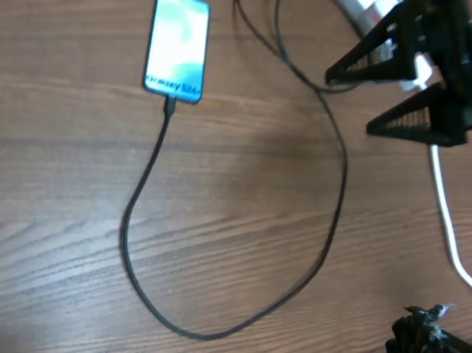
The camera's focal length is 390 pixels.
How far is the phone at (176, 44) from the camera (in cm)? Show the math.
Real span: about 7.5 cm
Edges: (149, 41), (205, 49)
Span in pixels = sqrt((205 - 149)^2 + (49 - 41)^2) = 57 px
Depth = focal length * real span / span in pixels = 390 * 7.5 / 57 = 51.3 cm
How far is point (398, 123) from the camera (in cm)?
38.8
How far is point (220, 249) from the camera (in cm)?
45.5
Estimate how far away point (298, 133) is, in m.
0.545
